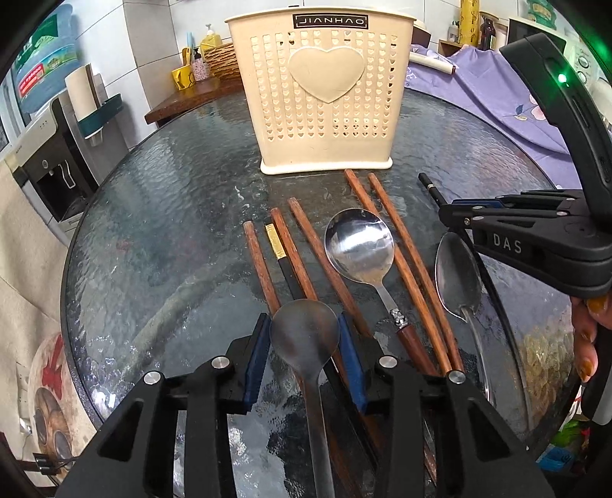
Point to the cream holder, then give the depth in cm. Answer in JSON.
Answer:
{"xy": [323, 95], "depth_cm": 15.3}

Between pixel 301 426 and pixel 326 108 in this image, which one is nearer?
pixel 301 426

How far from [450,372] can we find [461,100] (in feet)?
2.608

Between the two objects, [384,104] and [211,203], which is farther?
[211,203]

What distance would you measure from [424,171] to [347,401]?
225 millimetres

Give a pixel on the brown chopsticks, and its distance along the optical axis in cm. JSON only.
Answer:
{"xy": [292, 253], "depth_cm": 15.3}

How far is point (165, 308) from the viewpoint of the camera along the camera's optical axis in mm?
143

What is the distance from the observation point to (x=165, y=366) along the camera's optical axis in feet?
0.389

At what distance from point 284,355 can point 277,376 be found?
0.070 ft

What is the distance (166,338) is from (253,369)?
92 millimetres

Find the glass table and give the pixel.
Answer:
[153,230]

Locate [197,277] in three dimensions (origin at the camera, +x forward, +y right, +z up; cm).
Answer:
(15.6, -7.8, -1.5)

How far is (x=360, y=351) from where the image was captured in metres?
0.085

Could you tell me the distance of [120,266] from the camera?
0.169m

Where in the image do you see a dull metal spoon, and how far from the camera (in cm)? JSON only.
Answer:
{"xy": [304, 333], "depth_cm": 10.8}

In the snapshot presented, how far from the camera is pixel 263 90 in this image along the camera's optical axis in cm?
14.8

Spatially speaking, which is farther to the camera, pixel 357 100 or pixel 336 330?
pixel 357 100

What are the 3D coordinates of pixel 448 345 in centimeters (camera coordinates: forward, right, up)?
(11.1, 8.3, -5.1)

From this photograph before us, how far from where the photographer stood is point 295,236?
17.0 cm

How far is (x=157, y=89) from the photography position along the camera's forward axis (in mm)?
568

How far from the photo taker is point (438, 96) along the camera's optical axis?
0.511 m
